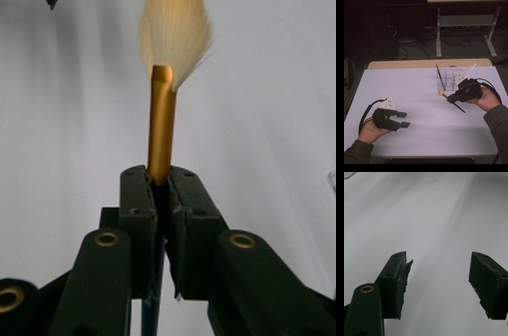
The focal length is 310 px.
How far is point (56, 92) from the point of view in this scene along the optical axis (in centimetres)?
28.9

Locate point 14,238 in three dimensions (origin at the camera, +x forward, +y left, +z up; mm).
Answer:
(229, 123, -57)

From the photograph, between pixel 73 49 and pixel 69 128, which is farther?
pixel 73 49

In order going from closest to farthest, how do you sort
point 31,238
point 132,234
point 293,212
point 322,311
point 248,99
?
1. point 322,311
2. point 132,234
3. point 31,238
4. point 293,212
5. point 248,99

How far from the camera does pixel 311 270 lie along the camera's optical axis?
0.232 m

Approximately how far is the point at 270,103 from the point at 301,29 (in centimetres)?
10.1

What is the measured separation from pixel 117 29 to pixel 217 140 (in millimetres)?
168

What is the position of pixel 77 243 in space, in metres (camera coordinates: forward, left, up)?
(0.231, 0.071, -0.059)

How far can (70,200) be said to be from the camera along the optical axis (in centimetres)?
24.4

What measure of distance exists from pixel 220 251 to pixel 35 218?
0.674 ft

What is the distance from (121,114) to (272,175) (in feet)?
0.463

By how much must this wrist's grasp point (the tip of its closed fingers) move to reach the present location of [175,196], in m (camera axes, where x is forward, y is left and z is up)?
(-0.024, -0.009, -0.002)

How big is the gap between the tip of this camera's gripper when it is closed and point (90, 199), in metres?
0.146

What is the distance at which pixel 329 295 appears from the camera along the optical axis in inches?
8.90

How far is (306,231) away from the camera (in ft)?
0.800

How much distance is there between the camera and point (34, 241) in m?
0.229

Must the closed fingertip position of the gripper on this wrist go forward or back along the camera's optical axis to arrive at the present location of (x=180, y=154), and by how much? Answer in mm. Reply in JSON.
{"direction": "forward", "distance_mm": 154}

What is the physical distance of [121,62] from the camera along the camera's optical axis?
30.7 cm

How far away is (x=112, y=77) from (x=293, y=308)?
28.0 cm

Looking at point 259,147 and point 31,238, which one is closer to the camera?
point 31,238

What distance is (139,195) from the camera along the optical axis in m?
0.086

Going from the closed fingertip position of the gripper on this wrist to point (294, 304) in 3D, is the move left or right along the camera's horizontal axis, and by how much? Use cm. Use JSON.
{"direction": "right", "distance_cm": 2.8}

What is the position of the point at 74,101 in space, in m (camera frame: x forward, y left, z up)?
(0.286, 0.090, 0.065)

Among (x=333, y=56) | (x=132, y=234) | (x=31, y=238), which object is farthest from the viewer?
(x=333, y=56)

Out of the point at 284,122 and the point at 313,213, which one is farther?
the point at 284,122

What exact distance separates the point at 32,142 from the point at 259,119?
206 mm

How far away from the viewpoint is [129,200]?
0.083m
